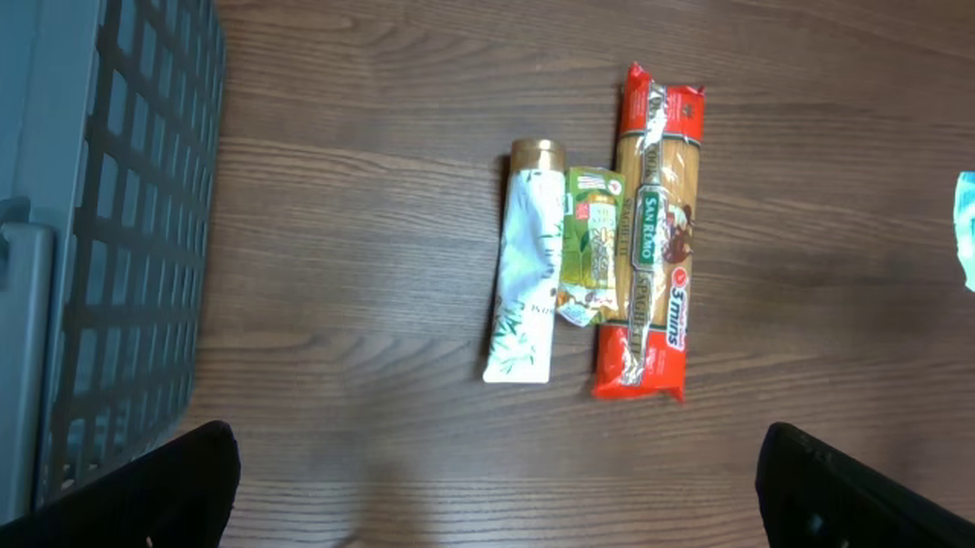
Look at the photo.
- the green packet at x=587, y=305 horizontal side vs hand: right
